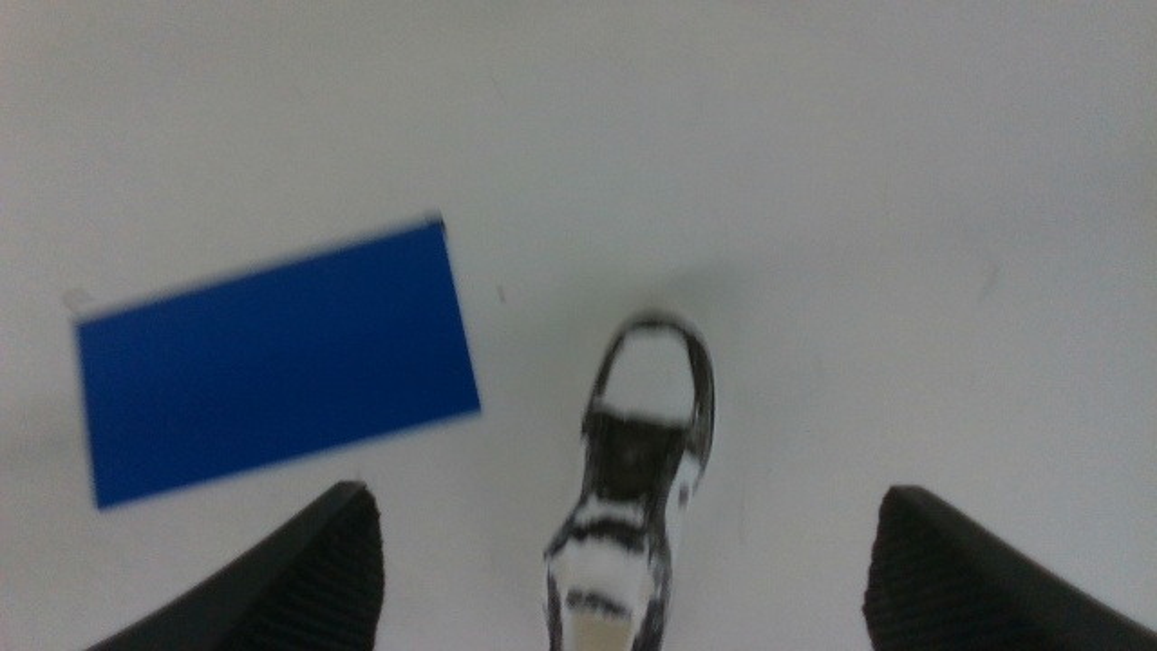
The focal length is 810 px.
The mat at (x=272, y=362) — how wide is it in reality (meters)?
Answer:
around 0.09 m
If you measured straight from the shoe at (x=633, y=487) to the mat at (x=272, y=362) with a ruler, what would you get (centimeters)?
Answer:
around 19 cm
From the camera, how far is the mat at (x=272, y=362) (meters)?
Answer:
around 0.39 m
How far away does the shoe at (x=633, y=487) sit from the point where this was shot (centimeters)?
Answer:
around 29 cm
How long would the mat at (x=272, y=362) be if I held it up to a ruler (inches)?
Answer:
around 8 in
